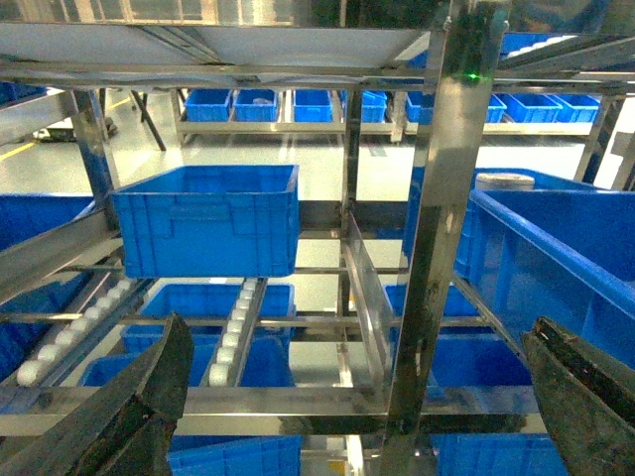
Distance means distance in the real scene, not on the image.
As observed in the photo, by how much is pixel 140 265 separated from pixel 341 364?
0.697 metres

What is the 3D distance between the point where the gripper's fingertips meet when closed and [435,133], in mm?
221

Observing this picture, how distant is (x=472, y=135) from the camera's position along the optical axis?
0.934 ft

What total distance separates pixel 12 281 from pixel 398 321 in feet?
2.459

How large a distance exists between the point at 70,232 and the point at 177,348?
1000mm

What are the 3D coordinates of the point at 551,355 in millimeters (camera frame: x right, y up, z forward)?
(49, -24, 86)

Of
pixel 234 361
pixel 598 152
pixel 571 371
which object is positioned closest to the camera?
pixel 571 371

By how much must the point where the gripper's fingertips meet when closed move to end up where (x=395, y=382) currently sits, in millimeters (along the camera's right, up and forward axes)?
(63, -118, 315)

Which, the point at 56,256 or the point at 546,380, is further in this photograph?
the point at 56,256

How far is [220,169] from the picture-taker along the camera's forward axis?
107.6 centimetres

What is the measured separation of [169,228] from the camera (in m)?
0.704

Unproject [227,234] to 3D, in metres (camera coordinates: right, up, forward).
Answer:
(-0.177, 0.023, 0.714)

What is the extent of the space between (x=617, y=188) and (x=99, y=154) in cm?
134.9

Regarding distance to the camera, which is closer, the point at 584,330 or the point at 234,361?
the point at 584,330

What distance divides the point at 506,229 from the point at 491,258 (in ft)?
0.237

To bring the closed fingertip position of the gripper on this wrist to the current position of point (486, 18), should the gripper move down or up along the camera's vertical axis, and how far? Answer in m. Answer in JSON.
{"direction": "up", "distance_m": 0.165}

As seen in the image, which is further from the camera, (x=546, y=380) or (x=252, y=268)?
(x=252, y=268)

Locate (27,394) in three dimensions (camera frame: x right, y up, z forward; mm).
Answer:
(-345, -170, 455)

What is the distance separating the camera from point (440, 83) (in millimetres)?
266

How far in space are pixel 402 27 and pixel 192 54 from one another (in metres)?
0.256

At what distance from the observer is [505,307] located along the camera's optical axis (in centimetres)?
57.7

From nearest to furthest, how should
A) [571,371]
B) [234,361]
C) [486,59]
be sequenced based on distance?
[571,371] < [486,59] < [234,361]

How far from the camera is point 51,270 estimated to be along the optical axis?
827 mm

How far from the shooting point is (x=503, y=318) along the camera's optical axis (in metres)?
0.581

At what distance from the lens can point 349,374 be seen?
1.185 meters

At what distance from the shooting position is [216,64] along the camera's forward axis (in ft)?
1.595

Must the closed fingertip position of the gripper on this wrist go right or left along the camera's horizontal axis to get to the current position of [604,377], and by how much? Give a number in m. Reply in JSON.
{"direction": "right", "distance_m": 0.045}
